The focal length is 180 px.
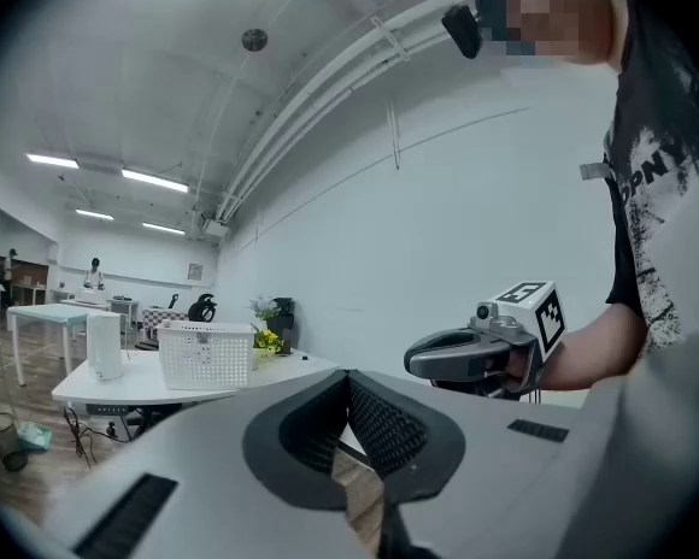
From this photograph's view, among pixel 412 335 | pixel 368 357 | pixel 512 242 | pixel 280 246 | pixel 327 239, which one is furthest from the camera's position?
pixel 280 246

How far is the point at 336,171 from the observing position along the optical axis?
60.99 inches

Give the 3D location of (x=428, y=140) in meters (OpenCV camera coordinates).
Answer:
(0.518, -0.909, 0.975)

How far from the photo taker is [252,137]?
2.170m

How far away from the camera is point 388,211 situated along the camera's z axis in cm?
113.9

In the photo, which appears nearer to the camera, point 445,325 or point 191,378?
point 191,378

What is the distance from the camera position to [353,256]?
129.9 centimetres

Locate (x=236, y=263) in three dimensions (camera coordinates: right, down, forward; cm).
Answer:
(-239.4, -35.5, 349.5)

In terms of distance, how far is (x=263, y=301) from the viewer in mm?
1001

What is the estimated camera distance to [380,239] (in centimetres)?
116.3

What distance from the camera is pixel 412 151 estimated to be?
1.050 m

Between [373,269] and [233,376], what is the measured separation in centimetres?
94.9

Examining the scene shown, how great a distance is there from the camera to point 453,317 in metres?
0.821

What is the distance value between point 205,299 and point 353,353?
66.43 inches

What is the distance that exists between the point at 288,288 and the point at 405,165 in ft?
5.087

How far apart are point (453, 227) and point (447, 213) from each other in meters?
0.085

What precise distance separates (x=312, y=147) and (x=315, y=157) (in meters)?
0.225

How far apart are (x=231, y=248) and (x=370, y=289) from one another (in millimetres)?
4278

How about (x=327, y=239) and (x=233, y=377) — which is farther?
(x=327, y=239)

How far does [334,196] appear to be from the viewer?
152.6 centimetres

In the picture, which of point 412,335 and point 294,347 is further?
point 294,347

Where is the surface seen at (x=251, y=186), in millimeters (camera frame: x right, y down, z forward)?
(-1442, -1392, 2328)

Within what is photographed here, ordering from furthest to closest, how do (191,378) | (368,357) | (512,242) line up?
(368,357) → (512,242) → (191,378)
